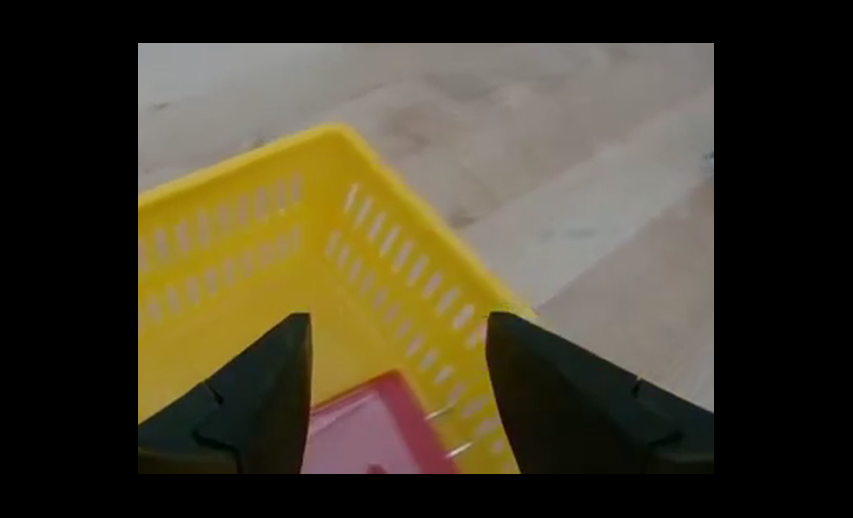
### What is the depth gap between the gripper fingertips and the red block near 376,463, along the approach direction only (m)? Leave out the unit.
0.018

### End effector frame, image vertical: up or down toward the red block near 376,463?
down

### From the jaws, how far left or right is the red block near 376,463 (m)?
left: 0.002

